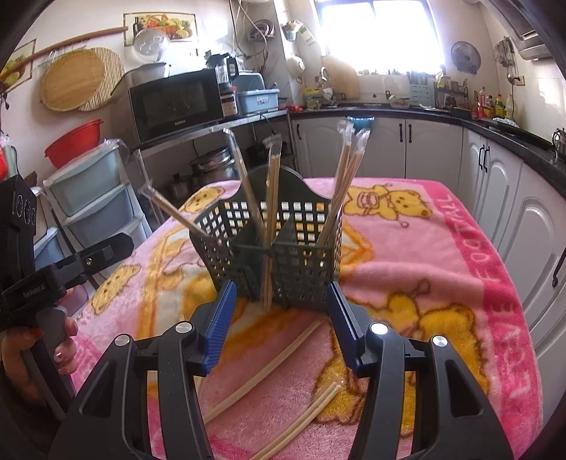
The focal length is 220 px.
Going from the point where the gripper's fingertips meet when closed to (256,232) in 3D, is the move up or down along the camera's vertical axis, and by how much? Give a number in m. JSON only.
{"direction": "up", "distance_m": 0.037}

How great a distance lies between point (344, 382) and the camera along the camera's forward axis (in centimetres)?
17.4

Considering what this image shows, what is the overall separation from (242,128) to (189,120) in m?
0.920

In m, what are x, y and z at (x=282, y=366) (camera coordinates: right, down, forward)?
(0.002, 0.144, 0.202)

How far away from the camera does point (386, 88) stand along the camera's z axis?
4.653 feet

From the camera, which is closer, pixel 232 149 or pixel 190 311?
pixel 232 149

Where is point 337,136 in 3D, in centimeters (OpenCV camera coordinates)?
(40.2, -68.6, 139.9)

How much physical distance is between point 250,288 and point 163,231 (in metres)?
0.385

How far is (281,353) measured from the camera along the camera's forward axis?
21.7 cm

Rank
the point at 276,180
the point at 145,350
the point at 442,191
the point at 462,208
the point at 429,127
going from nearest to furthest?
the point at 145,350 < the point at 276,180 < the point at 462,208 < the point at 442,191 < the point at 429,127

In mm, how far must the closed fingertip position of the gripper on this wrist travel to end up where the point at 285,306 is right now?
152

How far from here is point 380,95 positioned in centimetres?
148.3

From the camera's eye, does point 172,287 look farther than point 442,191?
No

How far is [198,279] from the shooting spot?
1.133 ft

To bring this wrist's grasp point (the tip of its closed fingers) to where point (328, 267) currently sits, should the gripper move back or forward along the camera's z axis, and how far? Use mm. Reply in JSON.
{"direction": "forward", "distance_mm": 80}

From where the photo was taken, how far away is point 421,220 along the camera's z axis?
37.6cm

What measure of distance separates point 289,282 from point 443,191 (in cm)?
50.8

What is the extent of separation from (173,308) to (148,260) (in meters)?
0.192

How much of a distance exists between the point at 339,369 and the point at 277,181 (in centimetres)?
22.0

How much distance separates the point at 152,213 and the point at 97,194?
305mm

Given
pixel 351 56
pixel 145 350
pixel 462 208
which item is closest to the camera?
pixel 145 350

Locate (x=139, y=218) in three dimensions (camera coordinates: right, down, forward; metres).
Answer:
(-0.589, -0.058, 0.769)

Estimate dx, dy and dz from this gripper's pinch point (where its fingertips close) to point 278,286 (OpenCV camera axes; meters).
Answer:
(-0.004, 0.028, 0.127)

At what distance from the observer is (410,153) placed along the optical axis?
1.186m

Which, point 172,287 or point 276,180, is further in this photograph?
point 172,287

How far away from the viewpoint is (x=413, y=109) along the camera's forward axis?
3.785 feet

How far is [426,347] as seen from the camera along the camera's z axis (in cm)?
6.3
